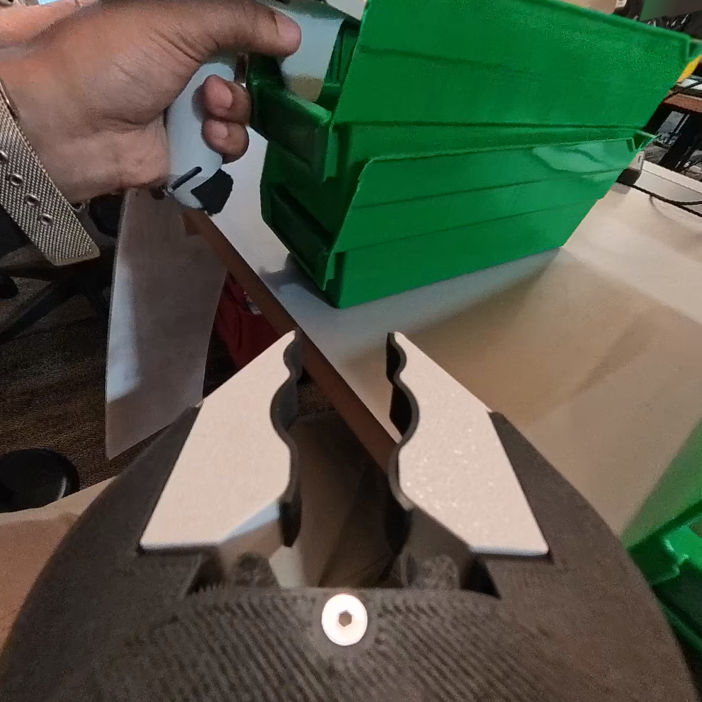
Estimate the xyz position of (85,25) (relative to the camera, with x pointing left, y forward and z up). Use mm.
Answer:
(104, 149, 127)

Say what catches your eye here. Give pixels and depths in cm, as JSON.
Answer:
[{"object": "grey table", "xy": [572, 354], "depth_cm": 26.1}, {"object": "top green bin", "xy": [501, 56], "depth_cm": 18.1}]

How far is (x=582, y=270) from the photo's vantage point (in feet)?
1.153

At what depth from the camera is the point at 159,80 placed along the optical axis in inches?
6.54

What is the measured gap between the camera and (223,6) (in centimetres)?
16.6

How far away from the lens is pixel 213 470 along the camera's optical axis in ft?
0.244

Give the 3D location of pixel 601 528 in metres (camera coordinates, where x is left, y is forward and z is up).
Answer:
(-0.045, 0.065, -0.032)

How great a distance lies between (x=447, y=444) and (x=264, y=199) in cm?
23.7

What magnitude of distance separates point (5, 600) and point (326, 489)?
201 millimetres

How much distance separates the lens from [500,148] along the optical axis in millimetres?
221

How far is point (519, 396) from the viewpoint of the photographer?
0.225 metres

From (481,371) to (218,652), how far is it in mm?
217

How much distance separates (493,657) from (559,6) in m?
0.249

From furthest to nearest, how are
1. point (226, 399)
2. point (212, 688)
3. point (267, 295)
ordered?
1. point (267, 295)
2. point (226, 399)
3. point (212, 688)

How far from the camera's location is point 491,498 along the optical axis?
7.0 centimetres

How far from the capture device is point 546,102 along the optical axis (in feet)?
0.715

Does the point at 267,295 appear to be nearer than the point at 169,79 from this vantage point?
No
